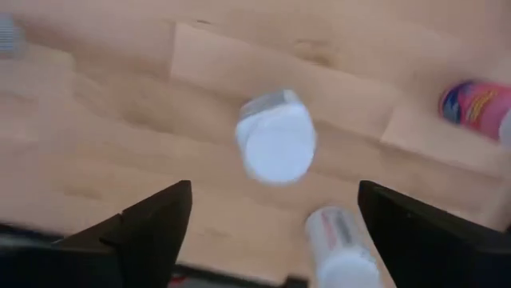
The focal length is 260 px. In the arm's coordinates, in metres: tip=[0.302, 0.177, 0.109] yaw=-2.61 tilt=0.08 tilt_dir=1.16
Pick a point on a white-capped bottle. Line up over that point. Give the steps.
White-capped bottle: at (275, 144)
Where the gripper would land: (277, 150)
Error right in the image ≈ -0.002 m
Error up in the image ≈ 0.003 m
Image right, in the arm's axes = (cos(yaw), sin(yaw)) = (cos(-2.61), sin(-2.61)) = (-0.862, -0.507)
Image up, in the arm's axes = (-sin(yaw), cos(yaw)) = (0.507, -0.862)
Move = error right × image right + error up × image up = -0.002 × (-0.862, -0.507) + 0.003 × (0.507, -0.862) = (0.003, -0.002) m
New position = tip + move = (0.302, 0.177) + (0.003, -0.002) = (0.305, 0.175) m
Distance to move = √(0.003² + (-0.002)²) = 0.004 m
Lined up before the move (within 0.02 m)? 0.004 < 0.02, so yes
